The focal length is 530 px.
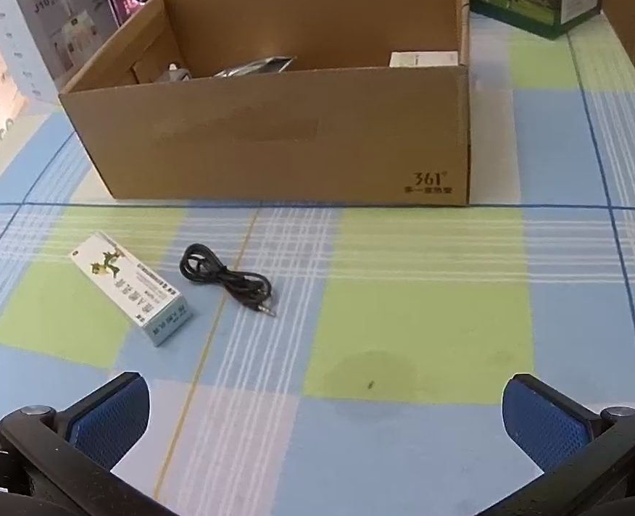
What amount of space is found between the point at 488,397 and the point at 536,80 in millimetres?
365

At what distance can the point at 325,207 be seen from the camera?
1.485ft

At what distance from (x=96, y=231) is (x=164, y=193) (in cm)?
7.7

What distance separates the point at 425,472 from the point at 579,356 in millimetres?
126

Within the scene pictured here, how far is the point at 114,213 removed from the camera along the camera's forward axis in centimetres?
49.7

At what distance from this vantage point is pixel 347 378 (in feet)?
1.125

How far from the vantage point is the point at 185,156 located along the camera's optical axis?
1.443 ft

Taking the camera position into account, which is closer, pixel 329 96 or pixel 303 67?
pixel 329 96

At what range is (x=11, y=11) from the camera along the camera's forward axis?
0.558 meters

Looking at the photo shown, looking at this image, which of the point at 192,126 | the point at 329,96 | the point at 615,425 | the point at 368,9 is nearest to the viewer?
the point at 615,425

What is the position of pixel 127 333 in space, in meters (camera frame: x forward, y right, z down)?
(0.397, -0.146, 0.058)

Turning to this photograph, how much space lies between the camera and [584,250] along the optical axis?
0.373 meters

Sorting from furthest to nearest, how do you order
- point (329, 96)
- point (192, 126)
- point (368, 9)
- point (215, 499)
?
1. point (368, 9)
2. point (192, 126)
3. point (329, 96)
4. point (215, 499)

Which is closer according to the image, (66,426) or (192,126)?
(66,426)

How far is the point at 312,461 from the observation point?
30.8 cm

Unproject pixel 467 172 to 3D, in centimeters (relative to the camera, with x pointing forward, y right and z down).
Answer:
(39.3, 11.2, -6.4)

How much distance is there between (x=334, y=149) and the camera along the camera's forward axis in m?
0.402

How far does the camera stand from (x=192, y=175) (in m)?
0.459

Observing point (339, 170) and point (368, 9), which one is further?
point (368, 9)

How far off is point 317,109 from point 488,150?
17.6cm

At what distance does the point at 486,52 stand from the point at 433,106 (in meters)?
0.278

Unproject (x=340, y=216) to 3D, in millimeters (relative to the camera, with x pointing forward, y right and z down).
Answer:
(442, 19, -34)

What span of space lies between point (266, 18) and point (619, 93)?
1.266 feet
